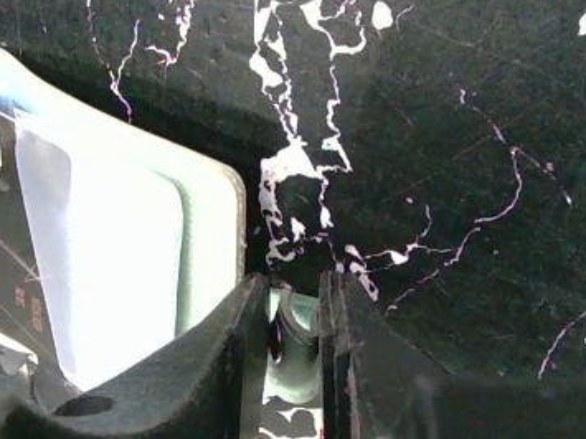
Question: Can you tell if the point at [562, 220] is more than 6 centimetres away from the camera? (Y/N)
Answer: Y

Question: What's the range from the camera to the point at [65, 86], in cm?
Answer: 16.2 centimetres

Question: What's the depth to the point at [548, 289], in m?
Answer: 0.127 metres

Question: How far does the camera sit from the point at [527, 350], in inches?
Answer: 5.4 inches

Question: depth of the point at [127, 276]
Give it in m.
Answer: 0.167 metres

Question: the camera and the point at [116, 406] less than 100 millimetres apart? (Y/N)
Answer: Y

